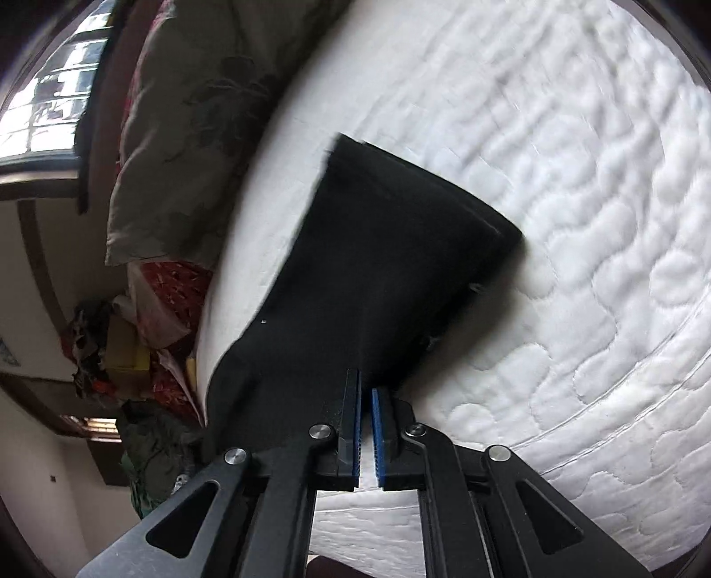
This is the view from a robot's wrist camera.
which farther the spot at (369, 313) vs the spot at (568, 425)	the spot at (369, 313)
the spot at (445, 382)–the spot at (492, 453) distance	42 millimeters
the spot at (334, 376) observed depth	145 millimeters
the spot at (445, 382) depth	104 millimeters
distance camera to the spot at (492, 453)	64 millimeters
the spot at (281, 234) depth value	217 millimeters
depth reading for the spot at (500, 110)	79 millimeters
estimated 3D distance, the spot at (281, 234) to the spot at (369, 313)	133 millimeters
